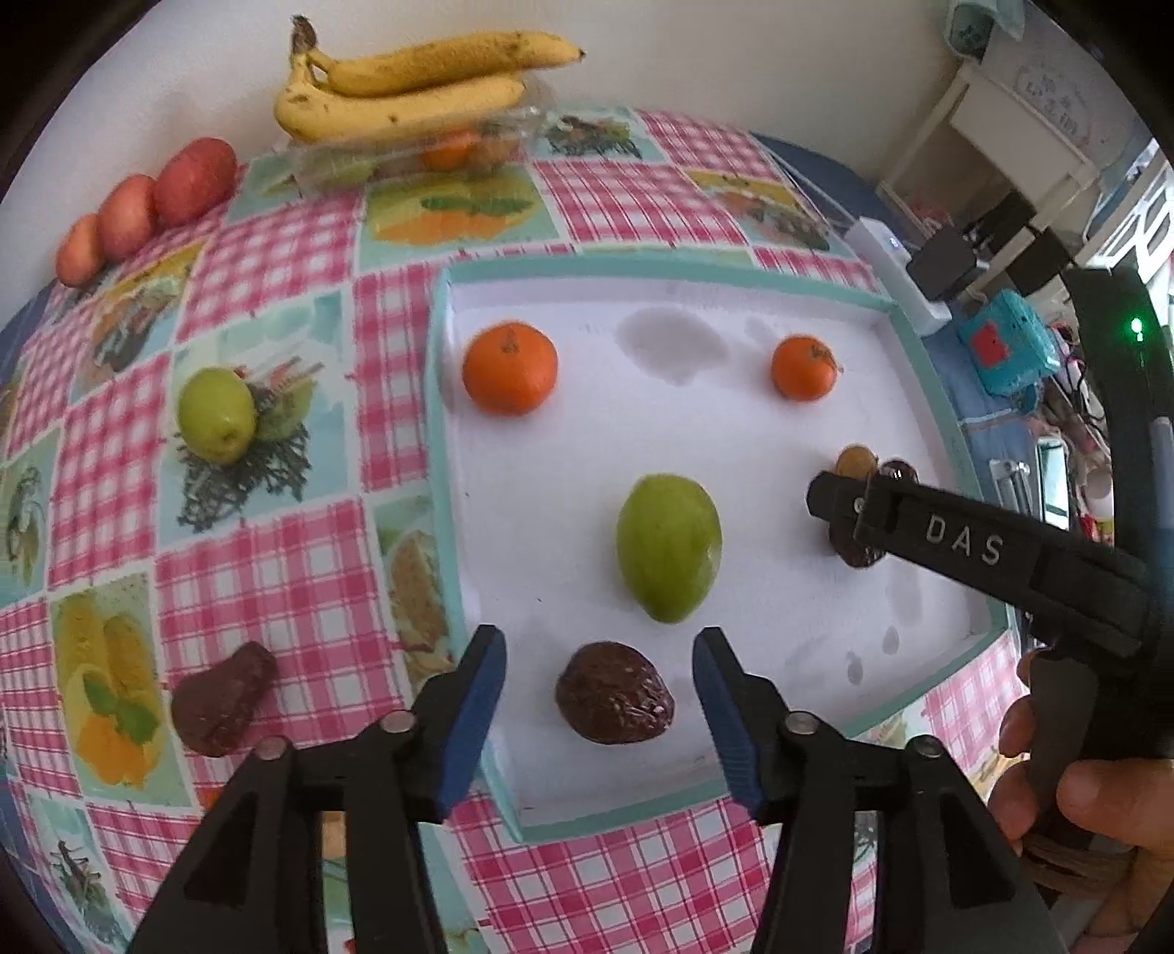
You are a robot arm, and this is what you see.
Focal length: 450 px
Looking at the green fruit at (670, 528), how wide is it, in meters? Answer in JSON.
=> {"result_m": 0.036}
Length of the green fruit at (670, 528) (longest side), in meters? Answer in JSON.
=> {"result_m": 0.053}
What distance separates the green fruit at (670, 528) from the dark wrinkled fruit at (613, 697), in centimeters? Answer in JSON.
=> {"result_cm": 5.9}
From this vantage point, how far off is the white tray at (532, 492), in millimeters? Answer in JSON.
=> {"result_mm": 180}
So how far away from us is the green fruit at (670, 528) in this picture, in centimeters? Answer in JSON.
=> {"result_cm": 15.0}
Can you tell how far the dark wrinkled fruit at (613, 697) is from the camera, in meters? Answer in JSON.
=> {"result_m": 0.137}
